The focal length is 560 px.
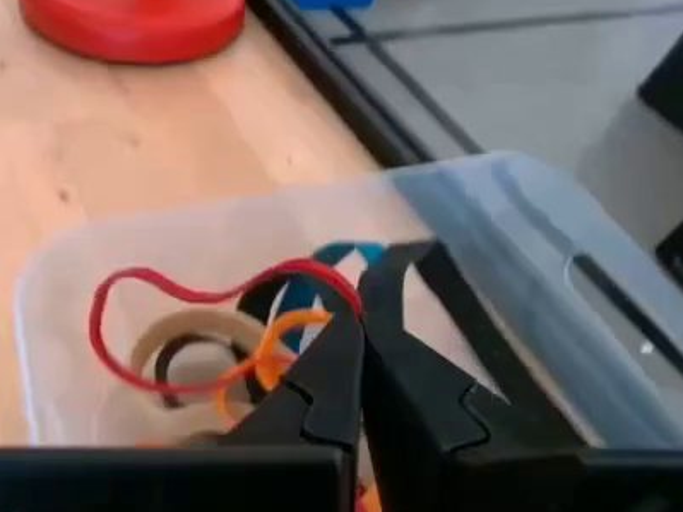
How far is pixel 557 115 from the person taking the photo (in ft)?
6.696

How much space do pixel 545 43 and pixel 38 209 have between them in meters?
2.525

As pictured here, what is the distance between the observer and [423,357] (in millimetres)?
85

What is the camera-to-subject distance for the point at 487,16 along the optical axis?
95.62 inches

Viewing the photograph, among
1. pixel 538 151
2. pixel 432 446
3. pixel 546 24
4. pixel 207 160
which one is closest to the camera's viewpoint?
pixel 432 446

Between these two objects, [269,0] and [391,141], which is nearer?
[391,141]

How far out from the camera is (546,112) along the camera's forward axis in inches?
80.07

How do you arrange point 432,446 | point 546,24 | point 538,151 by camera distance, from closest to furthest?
point 432,446
point 538,151
point 546,24

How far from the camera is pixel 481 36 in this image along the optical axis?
2.298m

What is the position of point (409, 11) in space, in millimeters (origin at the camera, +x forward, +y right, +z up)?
(2302, 283, 1025)

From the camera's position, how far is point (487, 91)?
80.00 inches

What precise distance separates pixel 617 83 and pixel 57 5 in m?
2.441

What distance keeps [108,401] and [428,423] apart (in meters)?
0.162

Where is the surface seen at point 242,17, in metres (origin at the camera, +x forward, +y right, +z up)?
(0.365, -0.068, 0.161)

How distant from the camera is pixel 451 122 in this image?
6.055 feet

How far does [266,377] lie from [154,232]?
0.354 feet

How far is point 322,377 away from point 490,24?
2.611 metres

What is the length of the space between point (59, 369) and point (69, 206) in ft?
0.282

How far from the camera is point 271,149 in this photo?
308 millimetres

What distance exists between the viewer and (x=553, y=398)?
240mm

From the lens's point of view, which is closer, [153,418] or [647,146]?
[153,418]

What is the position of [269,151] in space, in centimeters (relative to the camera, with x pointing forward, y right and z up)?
(30.6, -4.1, 5.9)

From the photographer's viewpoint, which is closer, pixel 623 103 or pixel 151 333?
pixel 151 333
